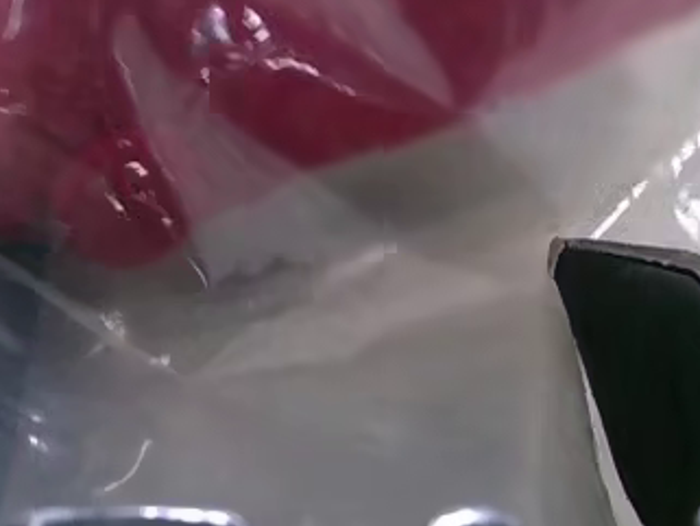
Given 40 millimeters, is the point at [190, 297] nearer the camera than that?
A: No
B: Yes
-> A
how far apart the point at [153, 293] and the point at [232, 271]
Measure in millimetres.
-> 10 millimeters
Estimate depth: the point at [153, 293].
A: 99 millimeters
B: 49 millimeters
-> A
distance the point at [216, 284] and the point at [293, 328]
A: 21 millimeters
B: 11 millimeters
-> B
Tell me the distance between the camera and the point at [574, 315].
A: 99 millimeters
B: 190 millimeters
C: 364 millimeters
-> A
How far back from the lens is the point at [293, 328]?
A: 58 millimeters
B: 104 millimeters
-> B
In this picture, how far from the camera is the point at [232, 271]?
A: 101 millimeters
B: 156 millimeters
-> A
